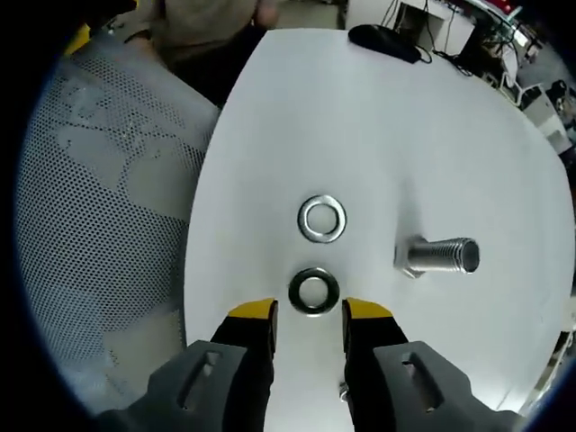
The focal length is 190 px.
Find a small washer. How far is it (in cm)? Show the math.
Location: (320, 200)
Edges: (298, 218), (346, 218)
Apparent size = 346 − 298 = 48 px
Physical size ≈ 3.6 cm
Distance from the camera = focal length × physical size ÷ apparent size = 190 × 3.6 ÷ 48 = 14.2 cm
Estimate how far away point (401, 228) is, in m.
0.14
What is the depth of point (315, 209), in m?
0.14
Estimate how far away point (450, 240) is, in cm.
8.2
